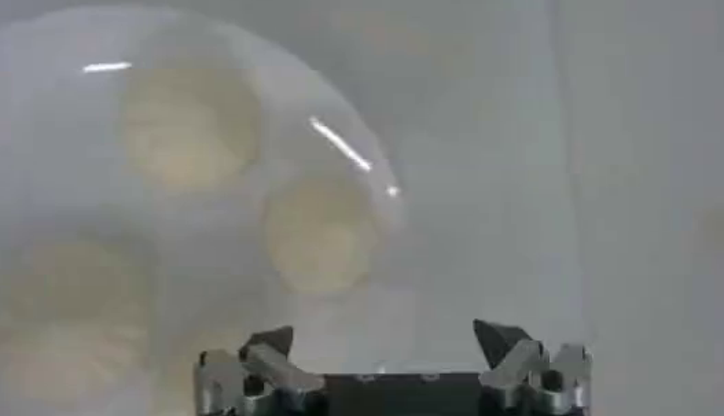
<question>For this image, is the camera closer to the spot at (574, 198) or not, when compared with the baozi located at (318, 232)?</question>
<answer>No</answer>
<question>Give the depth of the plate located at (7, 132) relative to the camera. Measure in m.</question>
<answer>0.243 meters</answer>
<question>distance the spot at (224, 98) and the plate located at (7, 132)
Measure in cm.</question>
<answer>11.9 centimeters</answer>
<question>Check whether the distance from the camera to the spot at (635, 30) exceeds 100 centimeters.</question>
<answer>No</answer>
